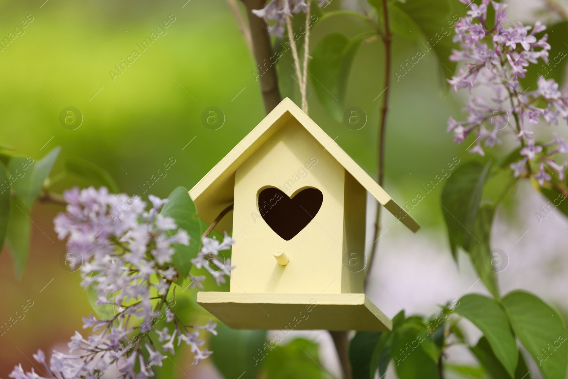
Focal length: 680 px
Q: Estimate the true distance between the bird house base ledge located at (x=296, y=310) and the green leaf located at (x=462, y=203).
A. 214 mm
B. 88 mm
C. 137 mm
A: C
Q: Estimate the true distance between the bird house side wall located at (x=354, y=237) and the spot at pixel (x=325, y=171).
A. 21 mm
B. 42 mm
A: B
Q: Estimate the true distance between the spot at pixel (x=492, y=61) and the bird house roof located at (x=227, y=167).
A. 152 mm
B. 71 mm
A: A
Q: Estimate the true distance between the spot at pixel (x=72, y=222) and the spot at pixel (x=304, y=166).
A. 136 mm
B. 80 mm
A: A
